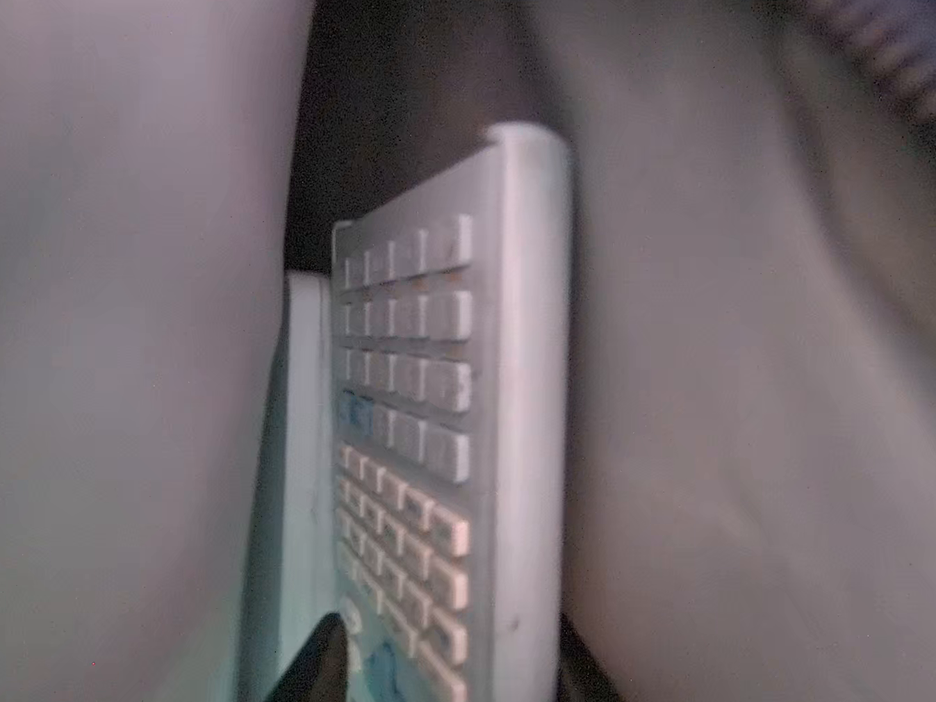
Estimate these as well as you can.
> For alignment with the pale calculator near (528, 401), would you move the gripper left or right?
right
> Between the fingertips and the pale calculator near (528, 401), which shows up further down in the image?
the fingertips
